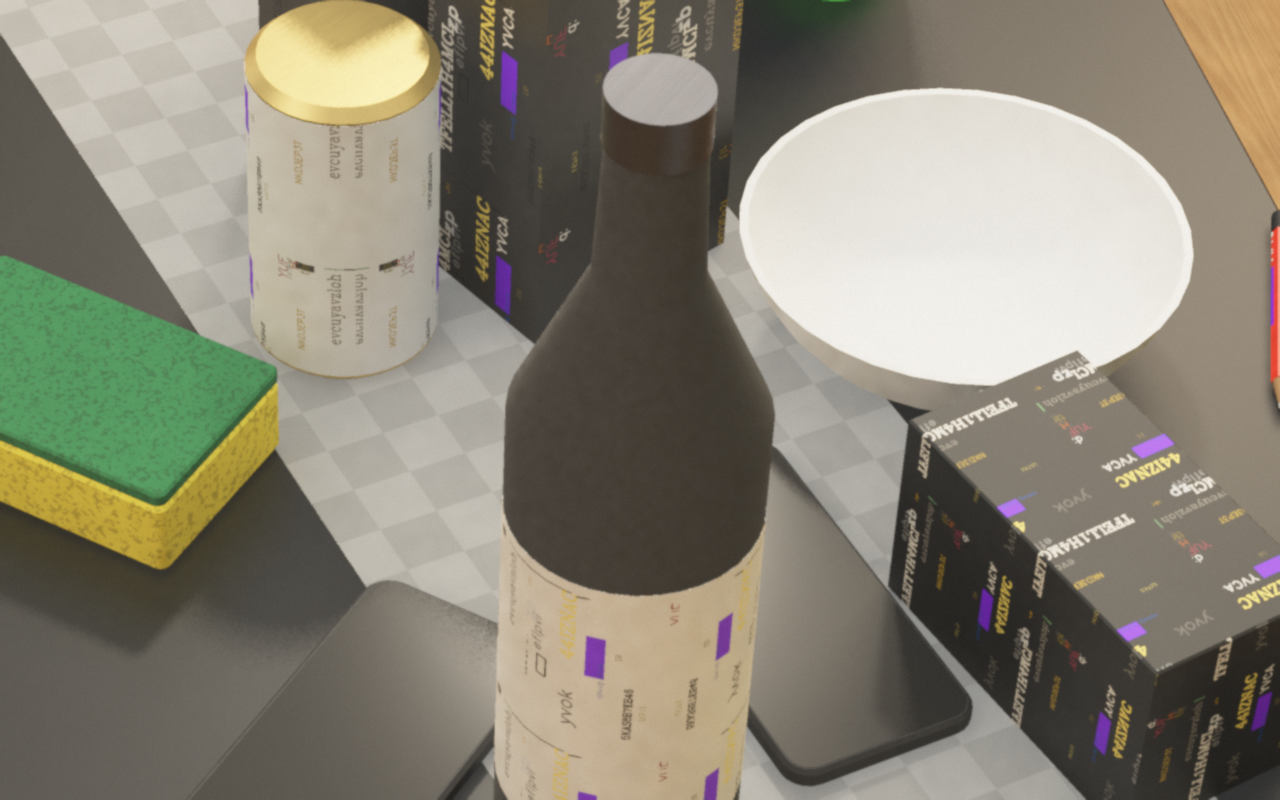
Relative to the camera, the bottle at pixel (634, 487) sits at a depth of 1.09 m.
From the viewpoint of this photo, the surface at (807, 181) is 1.44 m away.
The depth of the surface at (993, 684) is 1.29 m.
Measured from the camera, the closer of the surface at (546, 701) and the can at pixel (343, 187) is the surface at (546, 701).
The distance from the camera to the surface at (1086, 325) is 1.42 m.
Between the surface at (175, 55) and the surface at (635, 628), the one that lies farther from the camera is the surface at (175, 55).
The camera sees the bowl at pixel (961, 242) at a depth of 1.46 m.
